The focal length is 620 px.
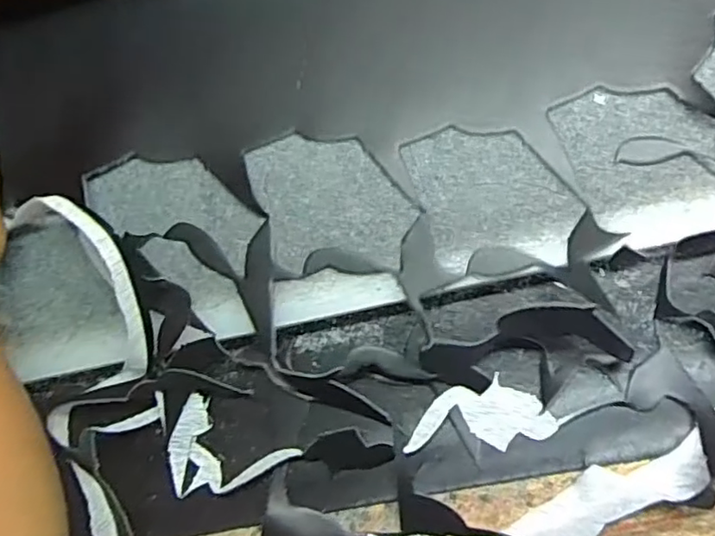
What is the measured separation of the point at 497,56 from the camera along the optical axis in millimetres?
447

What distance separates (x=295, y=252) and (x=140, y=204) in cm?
12.5

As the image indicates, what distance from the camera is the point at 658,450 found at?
16.44 inches

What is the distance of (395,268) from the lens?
0.45m

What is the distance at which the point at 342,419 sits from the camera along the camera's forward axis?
0.48m

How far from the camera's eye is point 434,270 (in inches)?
17.42

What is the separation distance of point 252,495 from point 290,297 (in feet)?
0.48

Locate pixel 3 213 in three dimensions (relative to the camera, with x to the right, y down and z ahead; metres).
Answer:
(-0.251, -0.039, 0.474)

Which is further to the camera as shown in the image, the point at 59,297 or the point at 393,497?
the point at 59,297

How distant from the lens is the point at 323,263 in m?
0.46

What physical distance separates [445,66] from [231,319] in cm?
24.1

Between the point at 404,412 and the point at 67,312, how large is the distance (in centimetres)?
26.1

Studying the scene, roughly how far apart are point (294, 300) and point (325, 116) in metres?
0.14

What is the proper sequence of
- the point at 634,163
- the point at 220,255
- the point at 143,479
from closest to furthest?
the point at 634,163 < the point at 220,255 < the point at 143,479

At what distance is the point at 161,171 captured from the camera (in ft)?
1.59

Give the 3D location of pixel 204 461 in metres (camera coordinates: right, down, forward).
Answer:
(-0.115, 0.147, 0.489)

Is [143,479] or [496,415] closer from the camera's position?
[496,415]

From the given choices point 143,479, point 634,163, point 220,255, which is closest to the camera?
point 634,163

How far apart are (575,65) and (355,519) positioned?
1.197ft

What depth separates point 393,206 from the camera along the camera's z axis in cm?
45.2

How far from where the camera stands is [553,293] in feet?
1.50

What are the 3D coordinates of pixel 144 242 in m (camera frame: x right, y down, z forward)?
(-0.155, -0.019, 0.477)
